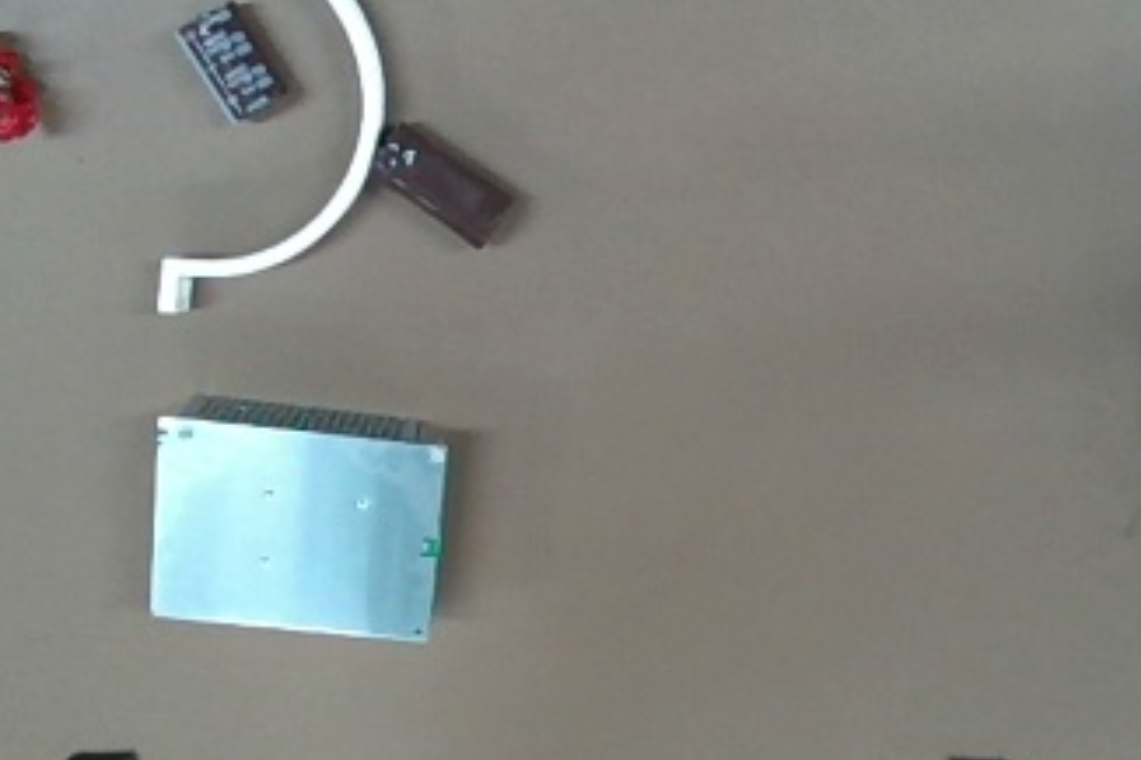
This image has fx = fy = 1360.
[request] Is the silver box near <302, 516> too wide to be grasped by fingers that can open only to 0.08 metres? Answer yes or no.
[reply] Yes
[request] Toward which side of the image, left or right, must the silver box near <302, 516> move to be horizontally centred?
[reply] right
